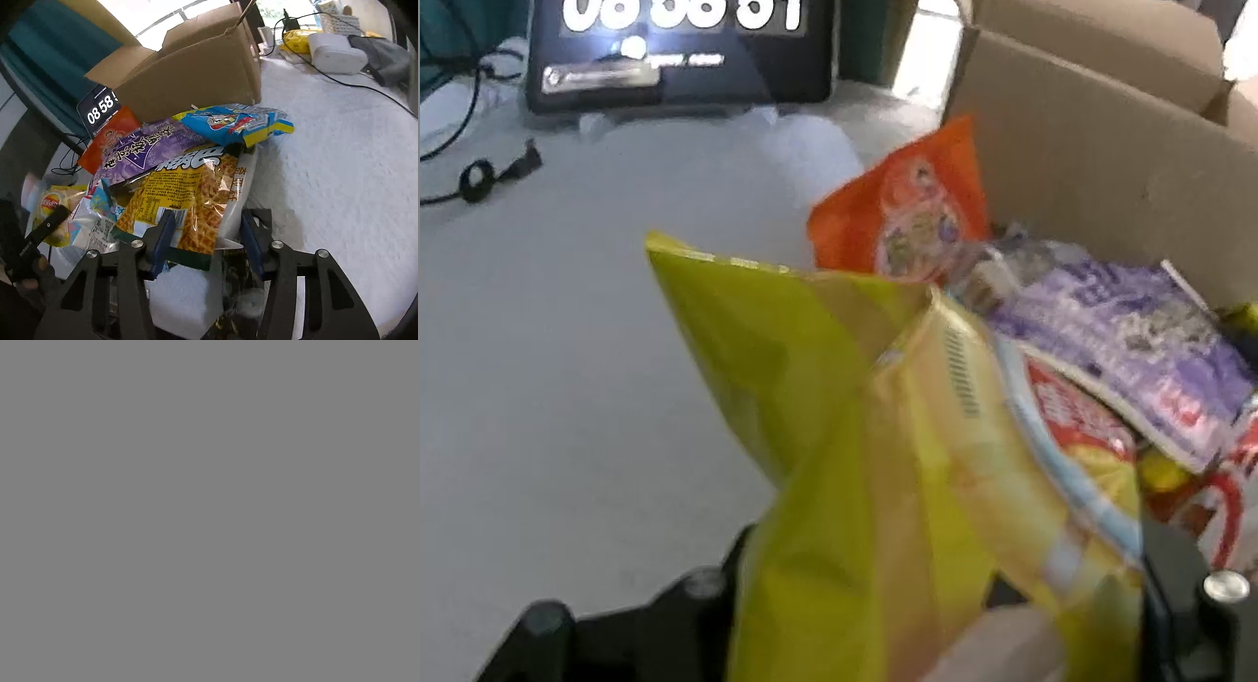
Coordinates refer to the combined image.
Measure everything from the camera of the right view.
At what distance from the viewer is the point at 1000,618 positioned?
63mm

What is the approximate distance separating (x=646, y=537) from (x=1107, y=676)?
16.7cm

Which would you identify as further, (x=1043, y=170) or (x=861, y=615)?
(x=1043, y=170)

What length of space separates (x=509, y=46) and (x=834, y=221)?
48.8 centimetres

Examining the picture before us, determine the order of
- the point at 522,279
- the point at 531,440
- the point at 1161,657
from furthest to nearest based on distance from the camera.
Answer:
the point at 522,279, the point at 531,440, the point at 1161,657

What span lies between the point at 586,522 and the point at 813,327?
0.14 meters

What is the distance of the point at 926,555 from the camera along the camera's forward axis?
6.7 centimetres

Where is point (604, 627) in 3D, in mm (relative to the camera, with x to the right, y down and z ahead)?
(-40, 46, 80)

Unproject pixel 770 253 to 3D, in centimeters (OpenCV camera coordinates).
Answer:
(-3.8, -4.8, 31.2)

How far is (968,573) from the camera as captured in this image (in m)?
0.07

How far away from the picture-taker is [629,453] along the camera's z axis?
21.4 cm

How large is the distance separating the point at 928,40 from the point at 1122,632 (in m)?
2.06

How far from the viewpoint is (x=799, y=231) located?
331 millimetres

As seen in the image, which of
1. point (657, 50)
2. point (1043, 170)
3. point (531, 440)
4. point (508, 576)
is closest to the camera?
point (508, 576)

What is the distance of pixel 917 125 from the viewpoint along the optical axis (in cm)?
47.4

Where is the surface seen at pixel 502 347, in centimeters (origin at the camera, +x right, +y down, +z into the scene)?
(-15.9, 0.4, 23.5)

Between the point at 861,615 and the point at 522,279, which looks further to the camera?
the point at 522,279

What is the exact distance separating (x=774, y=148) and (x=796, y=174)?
1.47 inches

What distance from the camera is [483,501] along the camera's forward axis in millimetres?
184

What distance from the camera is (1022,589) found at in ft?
0.21

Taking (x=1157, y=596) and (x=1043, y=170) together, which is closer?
(x=1157, y=596)

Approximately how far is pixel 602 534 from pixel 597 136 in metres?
0.29

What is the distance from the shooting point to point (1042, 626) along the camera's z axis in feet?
0.21
